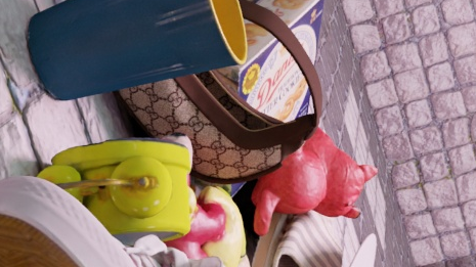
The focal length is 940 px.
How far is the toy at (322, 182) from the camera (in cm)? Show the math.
Opposite edges: (259, 179), (371, 178)
Physical size ≈ 10.4 cm
Size in the image = √((371 − 259)² + (179 − 178)²) = 112 px
Distance = focal length × physical size ÷ size in the image = 940 × 10.4 ÷ 112 = 87.3 cm
